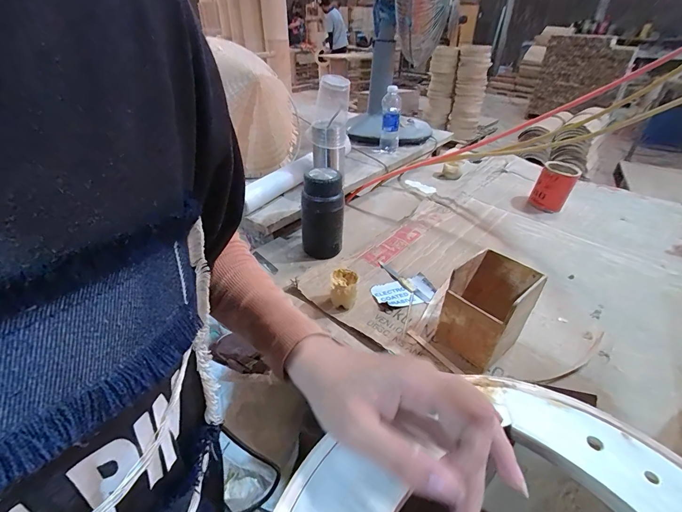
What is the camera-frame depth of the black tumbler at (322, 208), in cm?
77.3
